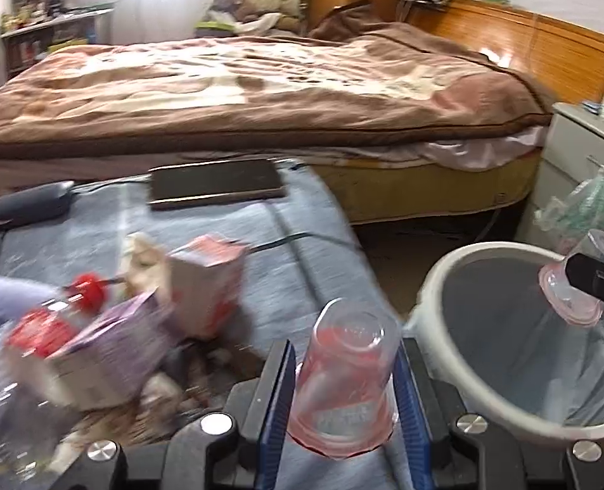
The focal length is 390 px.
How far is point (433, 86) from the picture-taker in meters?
1.138

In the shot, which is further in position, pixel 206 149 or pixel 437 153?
pixel 437 153

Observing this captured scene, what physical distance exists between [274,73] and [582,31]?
112.0 centimetres

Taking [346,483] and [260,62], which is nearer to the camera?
[346,483]

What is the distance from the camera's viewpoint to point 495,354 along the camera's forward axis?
15.75 inches

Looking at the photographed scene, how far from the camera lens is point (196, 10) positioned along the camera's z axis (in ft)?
7.605

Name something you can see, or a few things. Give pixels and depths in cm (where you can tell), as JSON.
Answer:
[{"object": "crushed bottle", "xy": [31, 352], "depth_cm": 18.1}, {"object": "white bin", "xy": [513, 419]}, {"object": "upside-down cup", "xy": [345, 371], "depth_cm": 10.7}]

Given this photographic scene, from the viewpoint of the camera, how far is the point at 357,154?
2.714ft

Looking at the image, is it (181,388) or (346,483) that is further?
(181,388)

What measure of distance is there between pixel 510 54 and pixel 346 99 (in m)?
0.935

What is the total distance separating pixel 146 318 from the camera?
206mm

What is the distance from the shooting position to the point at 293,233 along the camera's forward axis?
14.05 inches

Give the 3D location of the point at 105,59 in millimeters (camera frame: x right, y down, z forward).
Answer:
(-847, -774, 1367)

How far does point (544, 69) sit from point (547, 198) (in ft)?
2.192

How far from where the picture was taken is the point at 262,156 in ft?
2.513

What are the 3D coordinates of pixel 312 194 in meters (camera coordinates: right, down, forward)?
(0.012, -0.057, 0.439)

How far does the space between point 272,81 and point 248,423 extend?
1.099 metres

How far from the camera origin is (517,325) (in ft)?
1.278
